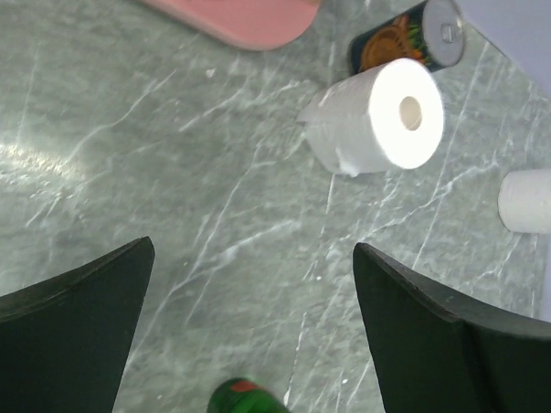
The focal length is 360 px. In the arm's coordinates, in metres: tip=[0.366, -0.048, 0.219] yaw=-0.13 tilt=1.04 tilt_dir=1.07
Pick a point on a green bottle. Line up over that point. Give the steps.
Green bottle: at (239, 400)
Where the gripper would land: (142, 234)
Offset right in the picture: about 0.083 m
Offset up in the picture: about -0.154 m
Picture right, in the arm's axes = (cos(yaw), sin(yaw)) = (cos(-0.13), sin(-0.13)) = (0.992, -0.130)
Picture up, in the arm's axes = (-sin(yaw), cos(yaw)) = (0.130, 0.992)
Move = offset right * picture right + offset up * picture up = 0.083 * (0.992, -0.130) + (-0.154) * (0.130, 0.992) = (0.062, -0.164) m
Target = tip + move = (0.366, -0.048) + (0.062, -0.164) = (0.428, -0.212) m
Distance to move = sqrt(0.062^2 + (-0.164)^2) = 0.175 m
Lined up before moving (within 0.02 m)? 0.175 >= 0.02, so no
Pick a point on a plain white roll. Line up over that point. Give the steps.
Plain white roll: at (377, 121)
Where the gripper would land: (142, 234)
Offset right in the picture: about 0.185 m
Offset up in the picture: about 0.106 m
Picture right, in the arm's axes = (cos(yaw), sin(yaw)) = (cos(-0.13), sin(-0.13)) = (0.992, -0.130)
Picture up, in the arm's axes = (-sin(yaw), cos(yaw)) = (0.130, 0.992)
Move = offset right * picture right + offset up * picture up = 0.185 * (0.992, -0.130) + 0.106 * (0.130, 0.992) = (0.197, 0.081) m
Target = tip + move = (0.366, -0.048) + (0.197, 0.081) = (0.563, 0.033) m
Distance to move = sqrt(0.197^2 + 0.081^2) = 0.213 m
Lined up before moving (within 0.02 m)? 0.213 >= 0.02, so no
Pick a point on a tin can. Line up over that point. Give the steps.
Tin can: at (426, 34)
Where the gripper would land: (142, 234)
Offset right in the picture: about 0.242 m
Offset up in the picture: about 0.201 m
Picture right, in the arm's axes = (cos(yaw), sin(yaw)) = (cos(-0.13), sin(-0.13)) = (0.992, -0.130)
Picture up, in the arm's axes = (-sin(yaw), cos(yaw)) = (0.130, 0.992)
Move = offset right * picture right + offset up * picture up = 0.242 * (0.992, -0.130) + 0.201 * (0.130, 0.992) = (0.266, 0.168) m
Target = tip + move = (0.366, -0.048) + (0.266, 0.168) = (0.632, 0.120) m
Distance to move = sqrt(0.266^2 + 0.168^2) = 0.315 m
Lined up before moving (within 0.02 m)? 0.315 >= 0.02, so no
